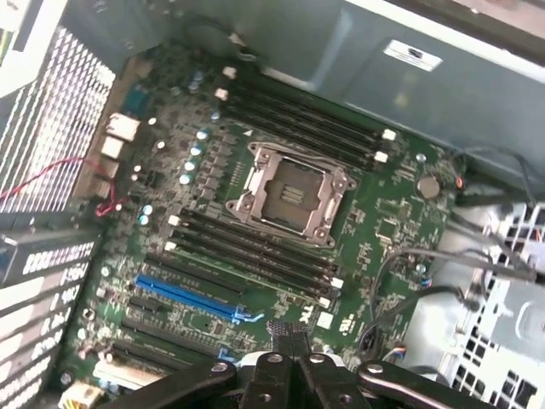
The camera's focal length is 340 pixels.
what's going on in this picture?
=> a black gripper is reaching into an open computer case with a green circuit board, an empty cpu socket, black and blue slots and some loose cables.
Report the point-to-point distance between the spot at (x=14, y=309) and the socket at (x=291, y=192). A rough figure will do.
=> 22 centimetres
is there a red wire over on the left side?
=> yes, a thin red wire runs along the left side.
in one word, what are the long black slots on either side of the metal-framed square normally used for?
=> memory
